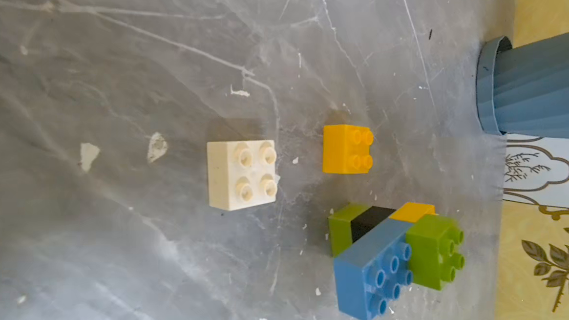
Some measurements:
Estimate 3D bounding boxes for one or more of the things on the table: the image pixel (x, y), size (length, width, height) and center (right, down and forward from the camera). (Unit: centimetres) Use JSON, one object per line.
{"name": "white toy block", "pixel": [242, 175], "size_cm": [3.1, 3.0, 2.3], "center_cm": [-2.3, 0.6, 16.9]}

